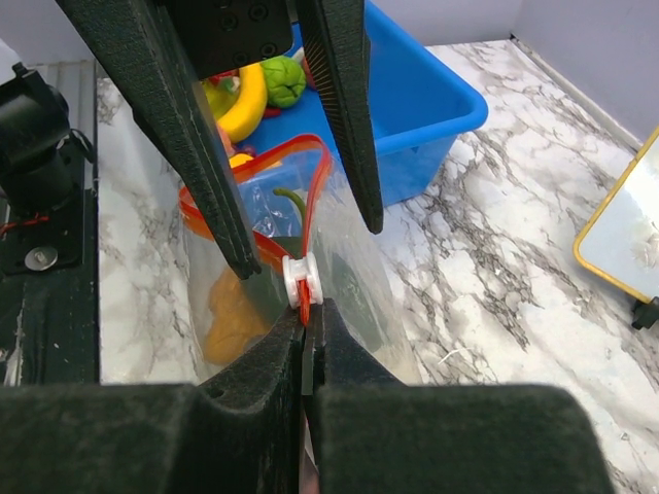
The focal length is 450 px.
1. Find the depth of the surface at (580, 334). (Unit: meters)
About 0.435 m.
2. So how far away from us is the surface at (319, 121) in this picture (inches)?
About 24.0 in.
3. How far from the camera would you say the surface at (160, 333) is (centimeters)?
About 40.6 cm.
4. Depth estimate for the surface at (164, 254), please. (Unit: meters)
About 0.462 m.
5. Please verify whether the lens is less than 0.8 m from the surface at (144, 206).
Yes.
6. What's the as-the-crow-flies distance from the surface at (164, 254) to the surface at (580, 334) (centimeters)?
About 42.7 cm.
